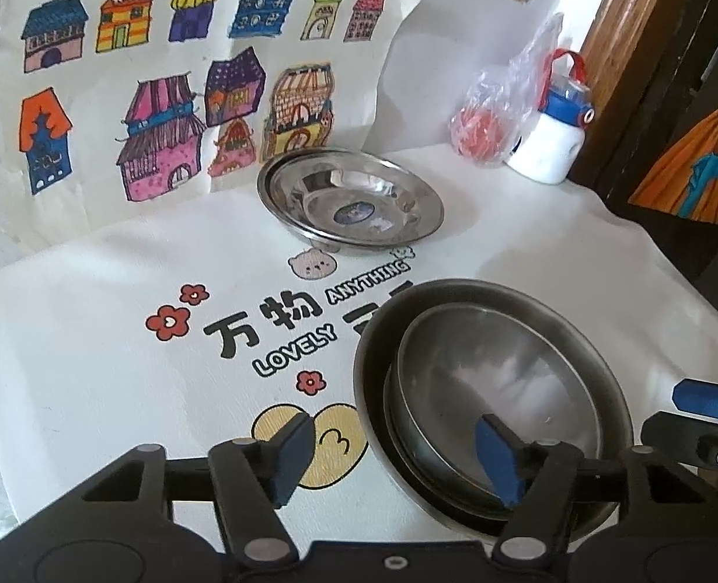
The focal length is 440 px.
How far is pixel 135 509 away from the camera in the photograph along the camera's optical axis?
0.064 meters

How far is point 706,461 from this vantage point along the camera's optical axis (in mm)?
119

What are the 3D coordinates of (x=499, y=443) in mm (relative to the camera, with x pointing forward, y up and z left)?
(108, -41, -38)

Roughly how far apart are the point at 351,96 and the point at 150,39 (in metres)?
0.237

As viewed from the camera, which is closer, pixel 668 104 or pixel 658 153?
pixel 668 104

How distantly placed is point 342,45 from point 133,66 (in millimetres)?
210

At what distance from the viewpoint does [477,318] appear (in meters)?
0.251

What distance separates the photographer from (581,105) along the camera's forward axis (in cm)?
50.8

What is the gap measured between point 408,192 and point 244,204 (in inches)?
6.34

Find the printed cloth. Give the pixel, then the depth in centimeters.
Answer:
[100, 354], 25.4 centimeters

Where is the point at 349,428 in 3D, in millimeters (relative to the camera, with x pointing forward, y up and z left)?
(263, -85, 6)

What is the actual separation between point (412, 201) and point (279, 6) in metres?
0.228

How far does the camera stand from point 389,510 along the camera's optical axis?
22.8 centimetres

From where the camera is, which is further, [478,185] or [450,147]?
[450,147]

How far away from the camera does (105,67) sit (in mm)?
250

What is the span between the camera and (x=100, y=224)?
0.332m

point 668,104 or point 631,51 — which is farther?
point 668,104

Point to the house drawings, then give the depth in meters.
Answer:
(170, 91), 0.303 meters

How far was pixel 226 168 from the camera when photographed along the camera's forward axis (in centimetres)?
39.4
